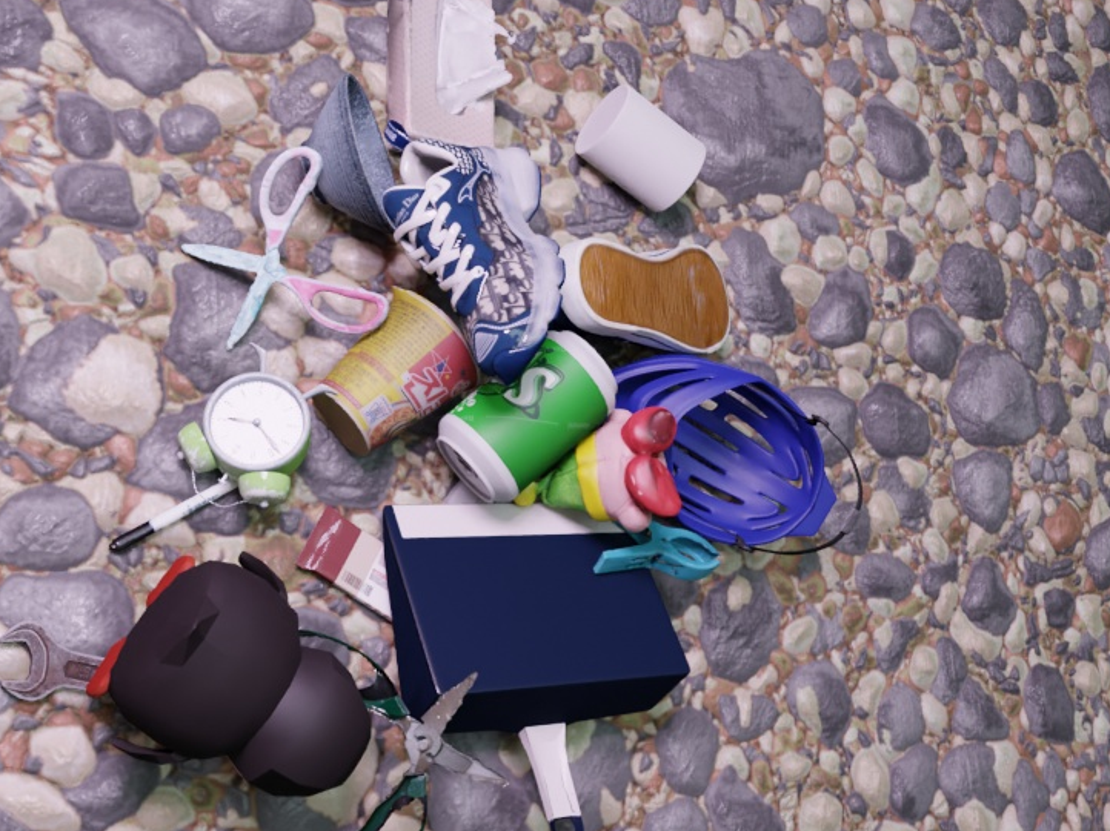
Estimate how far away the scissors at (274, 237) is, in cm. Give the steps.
Edges: (279, 153), (363, 334)
Physical size across the view ≈ 15.7 cm
Size in the image = √((363 - 279)² + (334 - 153)²) = 200 px
Focal length ≈ 1410 px
Depth = focal length × physical size / size in the image = 1410 × 15.7 / 200 = 110.7 cm
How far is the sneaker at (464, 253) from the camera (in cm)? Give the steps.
Edges: (401, 134), (540, 346)
Physical size across the view ≈ 20.2 cm
Size in the image = √((540 - 401)² + (346 - 134)²) = 254 px
Depth = focal length × physical size / size in the image = 1410 × 20.2 / 254 = 112.1 cm
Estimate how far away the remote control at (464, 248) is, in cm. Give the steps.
Edges: (408, 253), (521, 240)
Physical size across the view ≈ 10.1 cm
Size in the image = √((521 - 408)² + (253 - 240)²) = 114 px
Depth = focal length × physical size / size in the image = 1410 × 10.1 / 114 = 124.9 cm
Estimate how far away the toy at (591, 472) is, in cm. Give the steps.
Edges: (514, 501), (681, 501)
Physical size across the view ≈ 13.9 cm
Size in the image = 681 - 514 = 167 px
Depth = focal length × physical size / size in the image = 1410 × 13.9 / 167 = 117.4 cm
